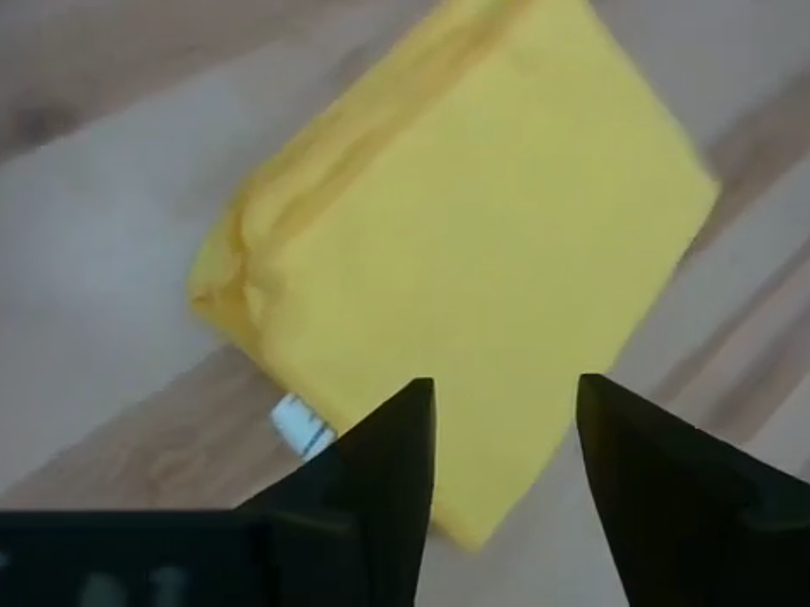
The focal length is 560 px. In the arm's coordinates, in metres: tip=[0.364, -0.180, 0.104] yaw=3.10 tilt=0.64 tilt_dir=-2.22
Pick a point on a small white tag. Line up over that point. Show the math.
Small white tag: pixel (299, 424)
Going straight down, the gripper lands at: (366, 398)
Error right in the image ≈ -0.025 m
Error up in the image ≈ -0.010 m
Image right, in the arm's axes = (cos(yaw), sin(yaw)) = (cos(3.10), sin(3.10)) = (-0.999, 0.042)
Image up, in the arm's axes = (-sin(yaw), cos(yaw)) = (-0.042, -0.999)
Move = error right × image right + error up × image up = -0.025 × (-0.999, 0.042) + (-0.010) × (-0.042, -0.999) = (0.025, 0.009) m
Goal = tip + move = (0.364, -0.180) + (0.025, 0.009) = (0.389, -0.171) m
Length of the move = √(0.025² + 0.009²) = 0.027 m
Lined up to begin with (within 0.02 m)? 0.027 ≥ 0.02, so no
